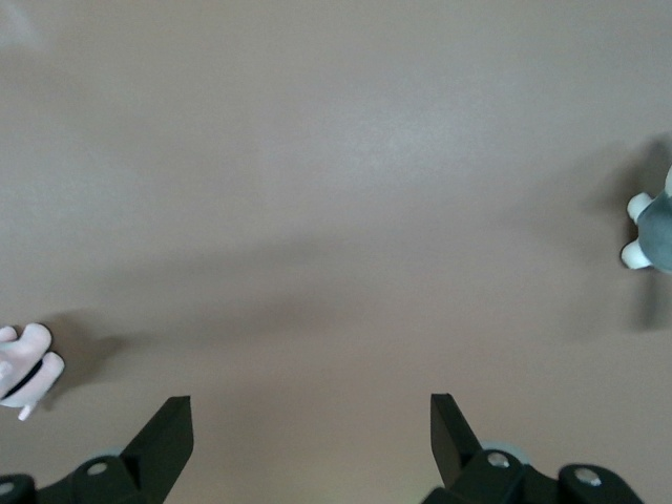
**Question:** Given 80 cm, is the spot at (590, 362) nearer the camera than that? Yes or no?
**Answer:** Yes.

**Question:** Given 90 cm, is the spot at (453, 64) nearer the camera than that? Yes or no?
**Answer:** Yes.

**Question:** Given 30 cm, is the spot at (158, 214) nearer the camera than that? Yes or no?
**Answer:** No.

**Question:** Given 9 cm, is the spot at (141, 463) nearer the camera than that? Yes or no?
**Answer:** No.

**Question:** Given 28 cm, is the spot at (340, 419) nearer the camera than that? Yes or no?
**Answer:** No.

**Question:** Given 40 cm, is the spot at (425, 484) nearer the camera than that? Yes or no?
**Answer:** No.

